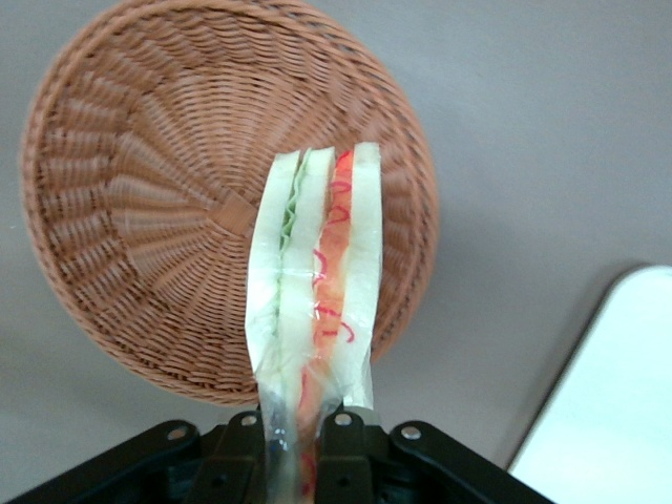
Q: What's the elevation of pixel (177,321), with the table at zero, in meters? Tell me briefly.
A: It's 0.016 metres up.
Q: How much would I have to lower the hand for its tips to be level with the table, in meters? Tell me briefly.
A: I'd estimate 0.180 metres.
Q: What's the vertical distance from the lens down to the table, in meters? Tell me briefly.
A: It's 0.320 metres up.
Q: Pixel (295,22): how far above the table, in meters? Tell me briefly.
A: It's 0.058 metres up.
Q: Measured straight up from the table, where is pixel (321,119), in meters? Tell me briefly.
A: It's 0.016 metres up.
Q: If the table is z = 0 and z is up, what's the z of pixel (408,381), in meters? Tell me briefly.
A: Its height is 0.000 metres.
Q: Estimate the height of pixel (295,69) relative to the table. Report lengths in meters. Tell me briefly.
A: It's 0.019 metres up.
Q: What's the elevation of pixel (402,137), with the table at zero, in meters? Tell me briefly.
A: Its height is 0.061 metres.
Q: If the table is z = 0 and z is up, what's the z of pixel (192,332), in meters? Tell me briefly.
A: It's 0.017 metres up.
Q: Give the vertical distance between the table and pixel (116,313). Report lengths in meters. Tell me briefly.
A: It's 0.038 metres up.
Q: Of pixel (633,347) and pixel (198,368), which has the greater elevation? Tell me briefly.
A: It's pixel (198,368).
